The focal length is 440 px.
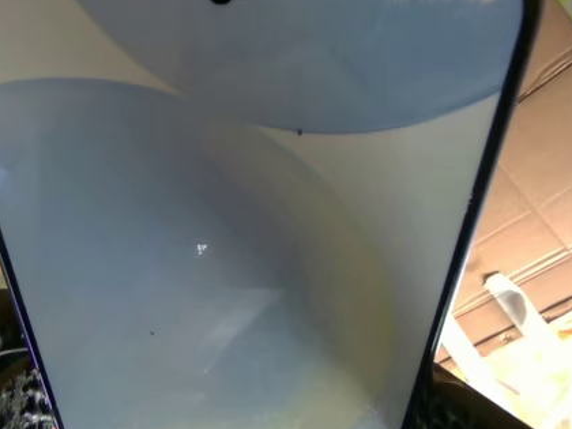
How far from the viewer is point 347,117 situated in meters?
0.062

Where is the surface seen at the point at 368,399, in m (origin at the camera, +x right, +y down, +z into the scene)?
(0.015, 0.035, 0.085)

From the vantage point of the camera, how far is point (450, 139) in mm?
64

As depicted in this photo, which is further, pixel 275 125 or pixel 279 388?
pixel 279 388

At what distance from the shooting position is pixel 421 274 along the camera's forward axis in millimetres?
74

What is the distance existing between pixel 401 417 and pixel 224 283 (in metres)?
0.045

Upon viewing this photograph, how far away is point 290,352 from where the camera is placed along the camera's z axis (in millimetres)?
80

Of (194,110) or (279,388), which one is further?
(279,388)

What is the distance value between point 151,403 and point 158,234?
0.123 feet

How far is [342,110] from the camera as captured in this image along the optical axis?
2.42 inches

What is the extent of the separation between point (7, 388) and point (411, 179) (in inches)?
2.94

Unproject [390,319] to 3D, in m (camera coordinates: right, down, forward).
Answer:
(0.018, 0.018, 0.078)

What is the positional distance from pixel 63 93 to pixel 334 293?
0.169 feet

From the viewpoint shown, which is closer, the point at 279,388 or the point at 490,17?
the point at 490,17

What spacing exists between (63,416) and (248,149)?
67 millimetres

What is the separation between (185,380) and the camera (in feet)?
0.267

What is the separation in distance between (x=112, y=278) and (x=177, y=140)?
0.087 ft

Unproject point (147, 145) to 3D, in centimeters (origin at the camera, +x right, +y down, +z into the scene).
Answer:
(-2.0, -1.0, 6.2)

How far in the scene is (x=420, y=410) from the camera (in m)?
0.089

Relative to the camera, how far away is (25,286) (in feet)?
0.230

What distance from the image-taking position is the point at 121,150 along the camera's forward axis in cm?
6.2
